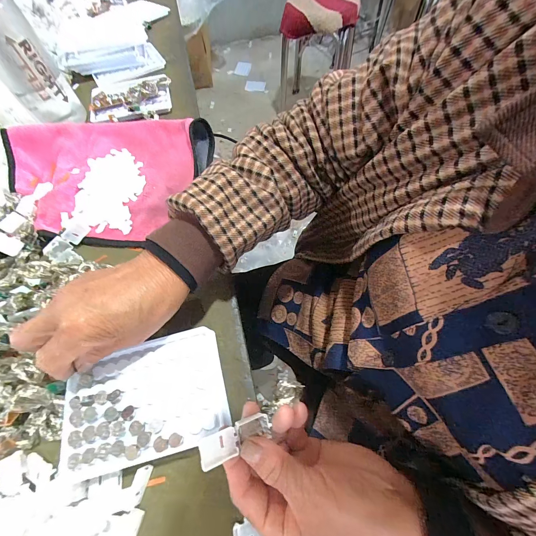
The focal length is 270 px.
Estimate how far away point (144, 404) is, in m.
0.231
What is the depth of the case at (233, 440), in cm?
20.3
